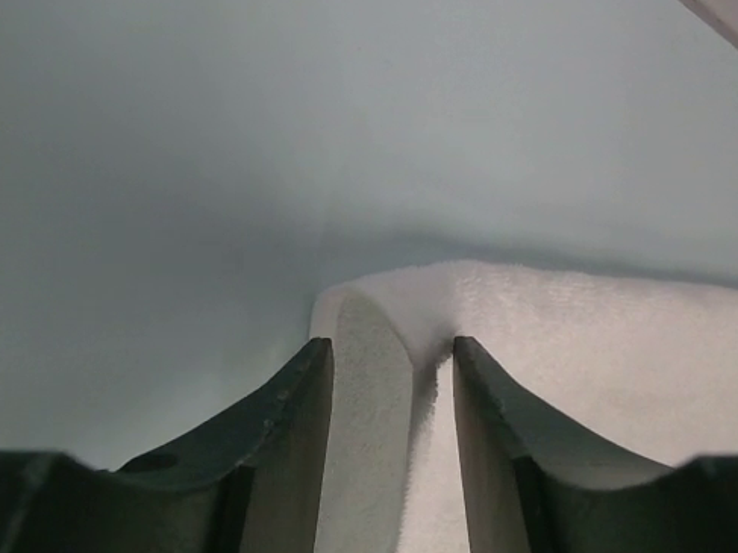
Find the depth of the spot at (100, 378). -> about 5.2 in
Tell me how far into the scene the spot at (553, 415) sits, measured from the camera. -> about 3.7 in
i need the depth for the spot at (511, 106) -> about 7.5 in
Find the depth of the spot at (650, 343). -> about 9.2 in
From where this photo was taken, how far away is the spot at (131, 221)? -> about 5.2 in
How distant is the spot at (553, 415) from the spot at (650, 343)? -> about 6.4 in
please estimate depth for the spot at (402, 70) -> about 6.5 in
